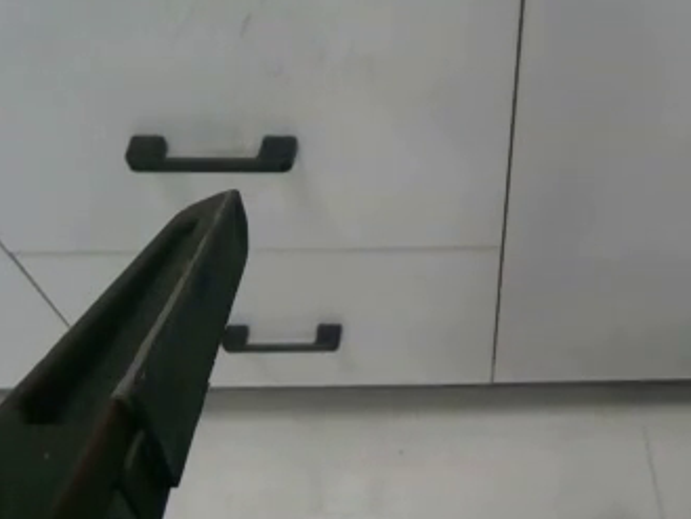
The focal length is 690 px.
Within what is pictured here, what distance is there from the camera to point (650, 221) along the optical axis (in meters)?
0.476

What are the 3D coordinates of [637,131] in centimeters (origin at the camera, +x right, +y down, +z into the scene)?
(18.4, -8.1, 41.3)

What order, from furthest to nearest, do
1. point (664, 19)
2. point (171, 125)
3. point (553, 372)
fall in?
point (553, 372) > point (171, 125) > point (664, 19)

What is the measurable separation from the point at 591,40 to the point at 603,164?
99 mm

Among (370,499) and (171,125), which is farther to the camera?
(370,499)

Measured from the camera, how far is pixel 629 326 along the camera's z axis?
584mm

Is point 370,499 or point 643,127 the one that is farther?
point 370,499

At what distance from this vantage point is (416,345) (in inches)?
24.97

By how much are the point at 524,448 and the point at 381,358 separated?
0.218 meters

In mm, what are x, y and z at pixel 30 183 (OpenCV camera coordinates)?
(-210, -52, 505)

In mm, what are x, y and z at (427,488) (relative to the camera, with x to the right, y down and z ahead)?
(88, 243, 736)

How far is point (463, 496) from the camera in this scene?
72.5 cm

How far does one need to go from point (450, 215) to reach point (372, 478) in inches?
14.72

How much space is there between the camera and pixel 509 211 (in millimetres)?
482

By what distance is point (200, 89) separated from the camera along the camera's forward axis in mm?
425

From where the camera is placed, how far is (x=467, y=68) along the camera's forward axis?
39.0 centimetres

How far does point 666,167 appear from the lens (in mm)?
434

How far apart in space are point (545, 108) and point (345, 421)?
1.591 feet

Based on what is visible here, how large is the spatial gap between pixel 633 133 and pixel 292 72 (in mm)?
213

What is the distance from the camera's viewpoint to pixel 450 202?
480mm

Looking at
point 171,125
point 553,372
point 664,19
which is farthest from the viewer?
point 553,372

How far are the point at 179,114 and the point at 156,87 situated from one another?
22mm

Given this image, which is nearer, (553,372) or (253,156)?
(253,156)
